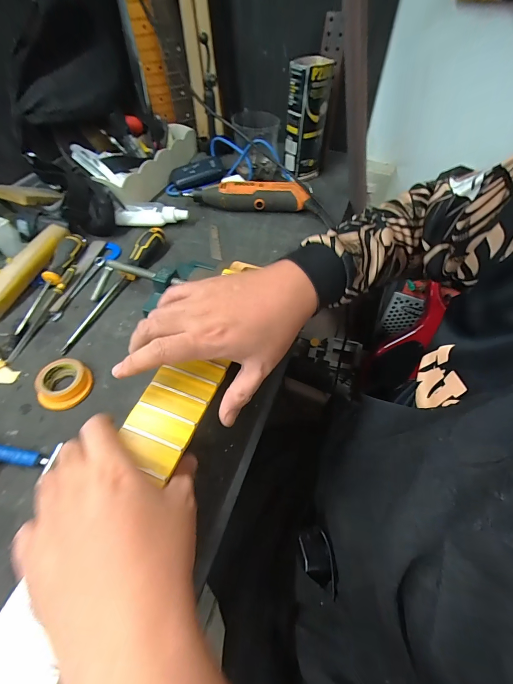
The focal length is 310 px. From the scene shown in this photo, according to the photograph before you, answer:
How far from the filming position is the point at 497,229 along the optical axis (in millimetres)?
253

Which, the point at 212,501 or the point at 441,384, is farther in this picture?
the point at 212,501

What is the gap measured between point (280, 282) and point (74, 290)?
0.355 metres

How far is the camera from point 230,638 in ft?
1.398

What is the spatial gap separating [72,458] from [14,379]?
0.760ft

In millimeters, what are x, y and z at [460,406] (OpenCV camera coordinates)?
(166, 53, 249)

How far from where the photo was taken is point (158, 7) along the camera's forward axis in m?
0.649

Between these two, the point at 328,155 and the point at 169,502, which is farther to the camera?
the point at 328,155

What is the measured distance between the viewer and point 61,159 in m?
0.602

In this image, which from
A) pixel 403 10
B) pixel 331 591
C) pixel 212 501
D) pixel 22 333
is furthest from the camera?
pixel 403 10

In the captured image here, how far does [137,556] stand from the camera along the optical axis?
178mm

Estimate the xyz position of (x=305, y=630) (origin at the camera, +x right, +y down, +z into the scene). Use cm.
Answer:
(5.8, 34.6, 36.6)

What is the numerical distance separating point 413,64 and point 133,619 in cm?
91.9

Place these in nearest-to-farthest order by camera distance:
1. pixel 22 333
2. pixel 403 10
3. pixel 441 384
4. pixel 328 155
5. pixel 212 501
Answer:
pixel 441 384, pixel 212 501, pixel 22 333, pixel 403 10, pixel 328 155

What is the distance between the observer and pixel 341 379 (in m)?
0.763

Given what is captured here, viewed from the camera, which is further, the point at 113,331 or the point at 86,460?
the point at 113,331

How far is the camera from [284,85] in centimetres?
74.0

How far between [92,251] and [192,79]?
1.577 ft

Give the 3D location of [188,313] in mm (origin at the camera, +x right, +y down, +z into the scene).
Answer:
(-62, -26, 280)

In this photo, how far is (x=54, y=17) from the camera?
1.686ft

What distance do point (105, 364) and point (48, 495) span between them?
0.654ft

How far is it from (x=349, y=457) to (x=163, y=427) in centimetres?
22.8

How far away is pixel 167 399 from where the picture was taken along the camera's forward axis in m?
0.290
